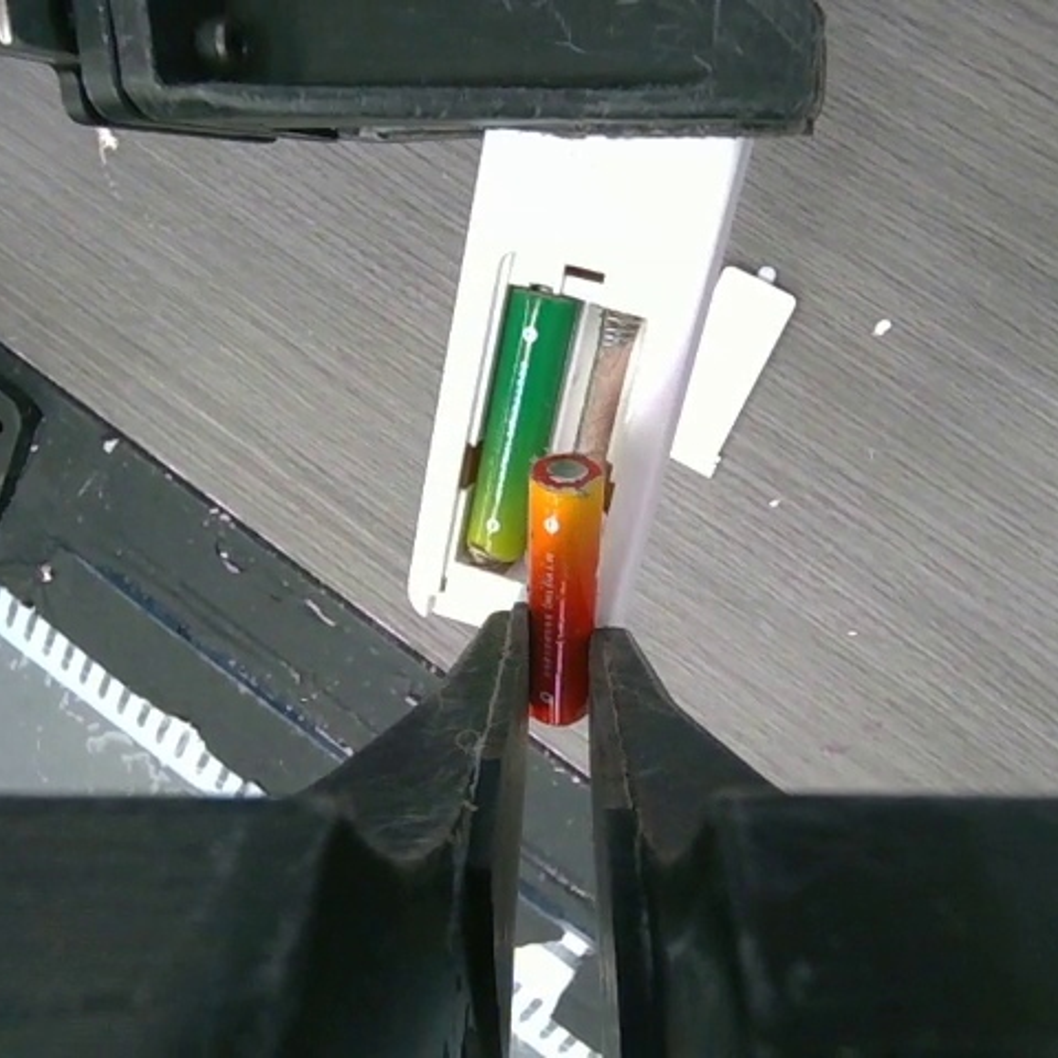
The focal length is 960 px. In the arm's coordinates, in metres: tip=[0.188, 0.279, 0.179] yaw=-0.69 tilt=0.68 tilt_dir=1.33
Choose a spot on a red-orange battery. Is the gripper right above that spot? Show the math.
Red-orange battery: at (569, 479)
Spot straight below the gripper: (743, 448)
Offset right in the picture ≈ 0.005 m, ignoring height (the point only appears left of the landing spot because of the viewpoint)
Offset up in the picture ≈ 0.029 m, ignoring height (the point only appears below the landing spot because of the viewpoint)
Picture right, in the arm's axes = (cos(yaw), sin(yaw)) = (cos(-0.69), sin(-0.69)) = (0.771, -0.637)
Picture up, in the arm's axes = (-sin(yaw), cos(yaw)) = (0.637, 0.771)
Move = offset right × picture right + offset up × picture up = 0.005 × (0.771, -0.637) + 0.029 × (0.637, 0.771) = (0.022, 0.019) m
New position = tip + move = (0.188, 0.279) + (0.022, 0.019) = (0.210, 0.298) m
Length of the move = √(0.022² + 0.019²) = 0.029 m
Lined up (within 0.02 m)? 0.029 ≥ 0.02, so no
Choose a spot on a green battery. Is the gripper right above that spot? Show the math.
Green battery: at (543, 314)
Spot straight below the gripper: (743, 448)
Offset right in the picture ≈ -0.003 m
Offset up in the picture ≈ 0.049 m
Picture right, in the arm's axes = (cos(yaw), sin(yaw)) = (cos(-0.69), sin(-0.69)) = (0.771, -0.637)
Picture up, in the arm's axes = (-sin(yaw), cos(yaw)) = (0.637, 0.771)
Move = offset right × picture right + offset up × picture up = -0.003 × (0.771, -0.637) + 0.049 × (0.637, 0.771) = (0.029, 0.040) m
New position = tip + move = (0.188, 0.279) + (0.029, 0.040) = (0.217, 0.319) m
Length of the move = √(0.029² + 0.040²) = 0.049 m
Lined up (within 0.02 m)? 0.049 ≥ 0.02, so no
